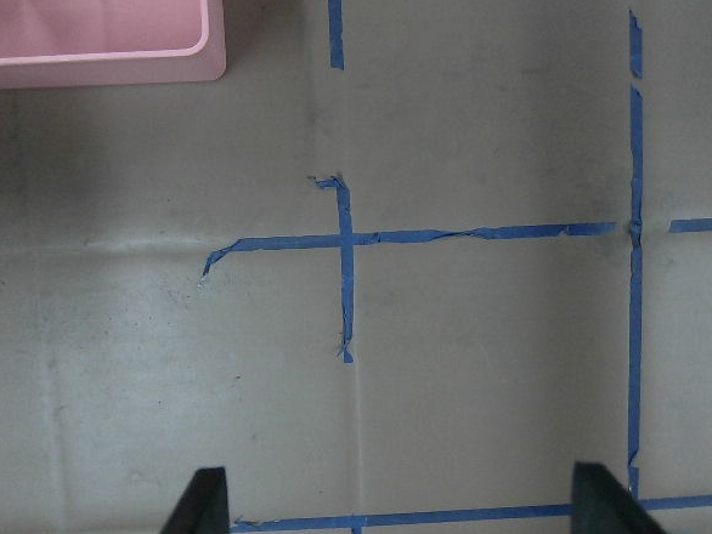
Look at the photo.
What distance separates the spot at (33, 506) from the camera, in m? Round it.
Answer: 0.47 metres
distance from camera to the spot at (139, 231), in m? Round it.
Answer: 0.45 metres
Can you tell how far the spot at (45, 327) is from the camera, in m? Round it.
Answer: 0.46 metres
Along the viewing direction, how far away is the spot at (509, 421), in m? Round it.
Answer: 0.48 metres
